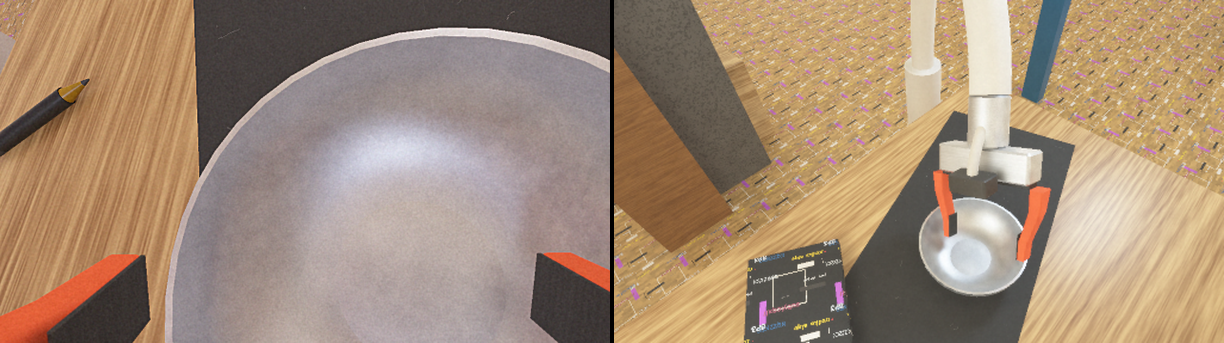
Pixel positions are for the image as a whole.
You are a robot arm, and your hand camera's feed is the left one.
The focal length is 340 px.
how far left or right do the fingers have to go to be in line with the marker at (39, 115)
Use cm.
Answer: 21.5cm left or so.
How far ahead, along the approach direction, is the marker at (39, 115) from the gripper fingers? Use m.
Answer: It's 0.176m.
